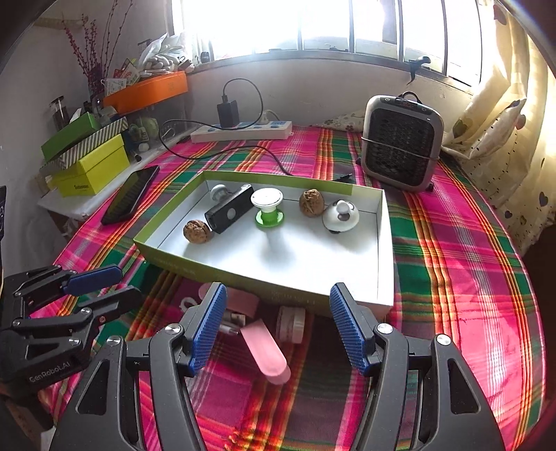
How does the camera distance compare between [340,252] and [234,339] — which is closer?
[234,339]

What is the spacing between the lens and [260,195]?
0.743ft

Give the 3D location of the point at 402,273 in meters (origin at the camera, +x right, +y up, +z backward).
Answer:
(0.123, -0.039, -0.179)

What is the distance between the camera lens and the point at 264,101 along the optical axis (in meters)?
0.537

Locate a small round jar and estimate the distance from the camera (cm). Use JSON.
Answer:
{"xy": [291, 324], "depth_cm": 13.3}

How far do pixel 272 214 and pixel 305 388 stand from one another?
173 mm

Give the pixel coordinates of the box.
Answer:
(384, 243)

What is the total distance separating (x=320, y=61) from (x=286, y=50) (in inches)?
3.98

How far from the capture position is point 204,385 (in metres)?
0.122

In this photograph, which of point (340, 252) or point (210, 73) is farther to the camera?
point (210, 73)

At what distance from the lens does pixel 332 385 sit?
11.8 cm

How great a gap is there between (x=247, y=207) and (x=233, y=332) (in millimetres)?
155

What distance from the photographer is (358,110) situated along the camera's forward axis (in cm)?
45.8

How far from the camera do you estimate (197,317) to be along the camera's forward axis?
0.278 ft

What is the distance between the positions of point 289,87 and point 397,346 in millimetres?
619

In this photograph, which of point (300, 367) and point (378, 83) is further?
point (378, 83)

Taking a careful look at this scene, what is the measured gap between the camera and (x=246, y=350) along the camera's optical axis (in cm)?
14.3

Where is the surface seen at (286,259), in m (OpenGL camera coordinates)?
(0.010, -0.025, -0.202)

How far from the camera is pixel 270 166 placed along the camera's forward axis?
343mm
